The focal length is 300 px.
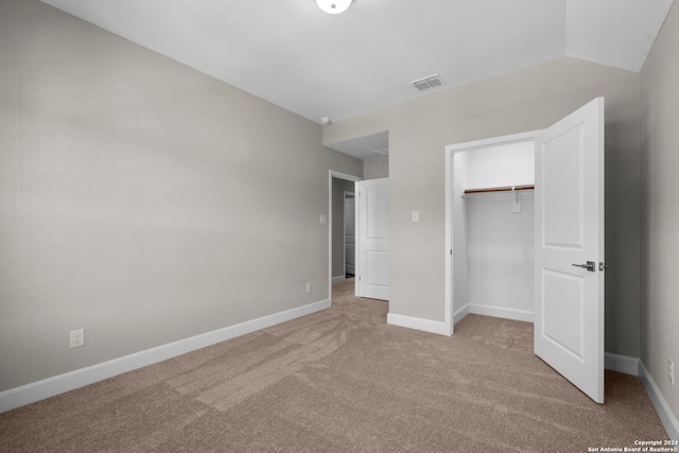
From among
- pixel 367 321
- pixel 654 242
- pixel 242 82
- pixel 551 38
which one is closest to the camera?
pixel 654 242

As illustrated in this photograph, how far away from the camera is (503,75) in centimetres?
299

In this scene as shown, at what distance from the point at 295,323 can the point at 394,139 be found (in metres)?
2.62

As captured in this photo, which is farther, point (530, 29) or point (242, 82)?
point (242, 82)

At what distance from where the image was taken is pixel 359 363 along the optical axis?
8.57ft

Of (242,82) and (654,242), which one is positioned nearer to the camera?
(654,242)

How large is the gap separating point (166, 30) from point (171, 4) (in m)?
0.35

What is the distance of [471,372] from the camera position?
2428 millimetres

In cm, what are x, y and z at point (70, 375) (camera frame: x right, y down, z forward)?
(-196, 108, 218)

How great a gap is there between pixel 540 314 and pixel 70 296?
3781mm

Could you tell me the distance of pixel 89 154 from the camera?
229 cm

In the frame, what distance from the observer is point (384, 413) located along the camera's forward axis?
189 centimetres

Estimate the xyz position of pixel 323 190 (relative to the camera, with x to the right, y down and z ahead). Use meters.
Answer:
(-0.25, -0.54, 4.49)

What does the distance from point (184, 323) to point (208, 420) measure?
49.7 inches

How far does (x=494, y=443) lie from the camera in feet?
5.30

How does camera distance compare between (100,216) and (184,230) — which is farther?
(184,230)

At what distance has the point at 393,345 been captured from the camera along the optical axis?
119 inches

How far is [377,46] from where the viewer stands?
253cm

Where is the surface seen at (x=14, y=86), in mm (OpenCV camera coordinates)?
(-2152, -927, 1979)

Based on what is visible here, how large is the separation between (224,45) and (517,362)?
3.72 m

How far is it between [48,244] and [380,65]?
119 inches

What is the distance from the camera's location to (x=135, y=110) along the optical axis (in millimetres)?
2537

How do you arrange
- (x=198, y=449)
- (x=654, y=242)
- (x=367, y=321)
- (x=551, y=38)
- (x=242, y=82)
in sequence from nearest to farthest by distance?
(x=198, y=449), (x=654, y=242), (x=551, y=38), (x=242, y=82), (x=367, y=321)
